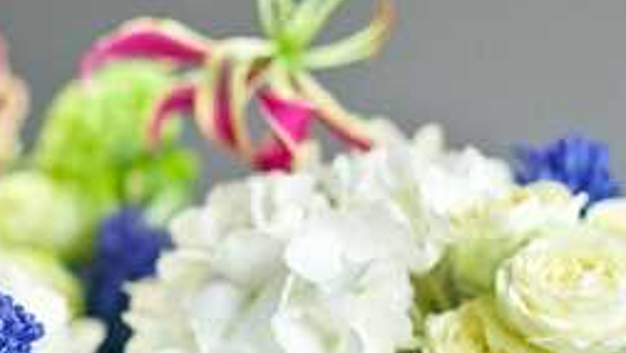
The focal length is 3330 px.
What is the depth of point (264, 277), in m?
0.872
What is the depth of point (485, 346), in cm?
84.6
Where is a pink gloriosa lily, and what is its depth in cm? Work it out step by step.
Position in the image: (259, 58)
Edge pixels: (90, 48), (373, 55)
Size in the image = sqrt((373 - 90)^2 + (55 - 48)^2) = 283 px
Physical size: about 8.2 cm
Depth = focal length * physical size / size in the image = 3330 * 8.2 / 283 = 96.5 cm
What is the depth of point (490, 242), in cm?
85.0
